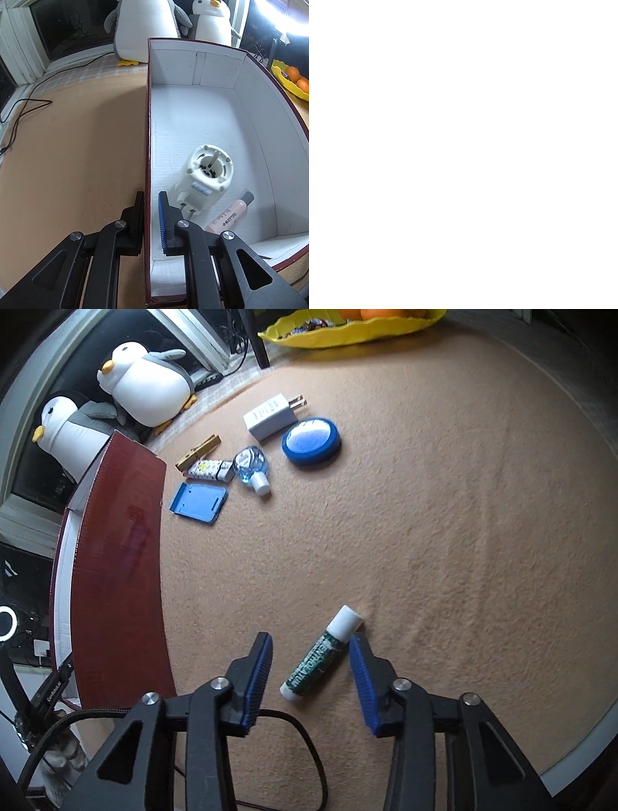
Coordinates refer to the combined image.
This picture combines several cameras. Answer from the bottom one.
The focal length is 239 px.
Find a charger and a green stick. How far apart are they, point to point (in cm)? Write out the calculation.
Charger: pixel (272, 413), depth ≈ 18.4 cm
Green stick: pixel (322, 655), depth ≈ 13.8 cm
Gap across the image ≈ 20.6 cm
Depth gap = 18.4 - 13.8 = 4.6 cm
Straight-line distance = sqrt(gap across the image^2 + depth gap^2) = sqrt(20.6^2 + 4.6^2) = 21.1 cm
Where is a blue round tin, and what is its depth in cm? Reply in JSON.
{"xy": [311, 442], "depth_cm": 17.2}
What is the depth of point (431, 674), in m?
0.125
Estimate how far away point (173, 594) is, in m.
0.210
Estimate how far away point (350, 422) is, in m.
0.180
